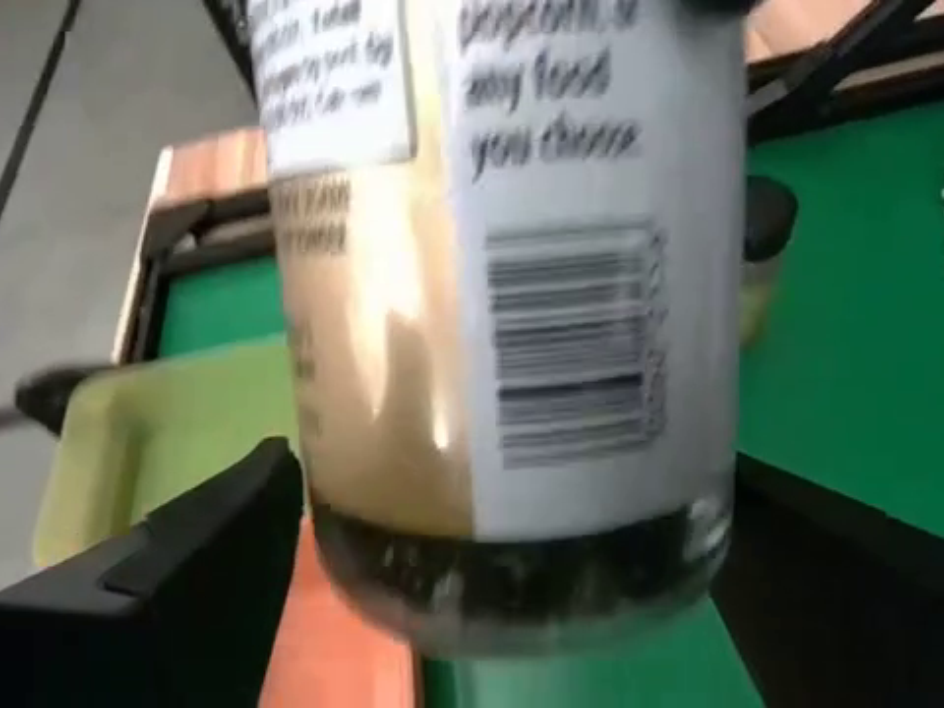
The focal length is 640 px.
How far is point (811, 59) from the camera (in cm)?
43.6
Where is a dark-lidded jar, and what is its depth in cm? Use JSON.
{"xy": [506, 134], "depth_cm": 5.9}
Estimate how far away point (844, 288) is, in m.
0.397
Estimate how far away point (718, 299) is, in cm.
6.8
